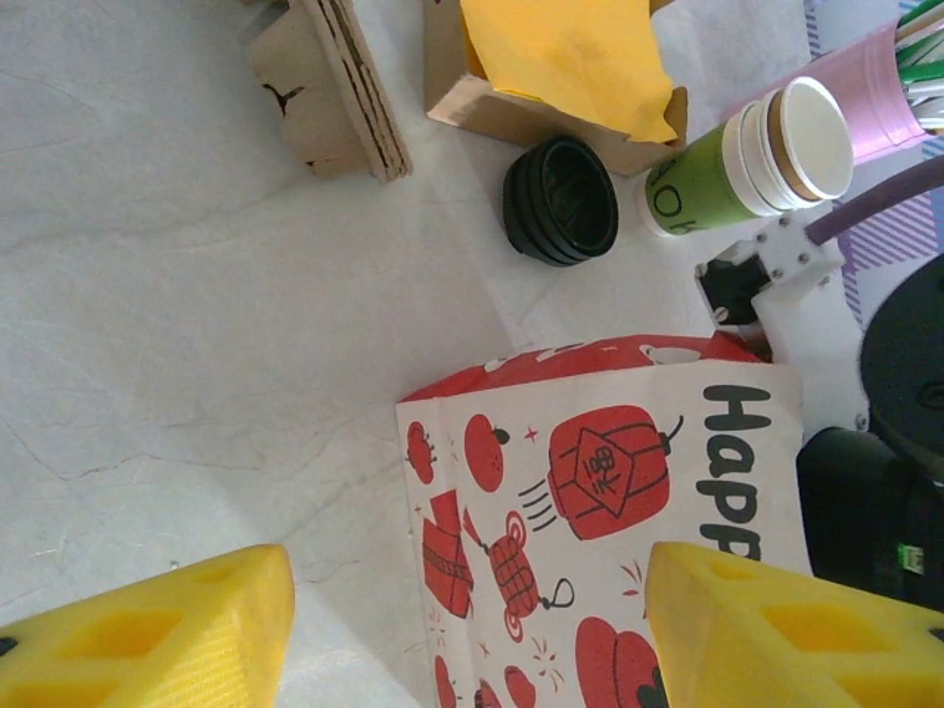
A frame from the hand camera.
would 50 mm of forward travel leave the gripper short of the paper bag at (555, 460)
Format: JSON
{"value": true}
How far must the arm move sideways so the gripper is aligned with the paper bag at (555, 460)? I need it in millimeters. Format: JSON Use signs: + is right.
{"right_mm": 35}
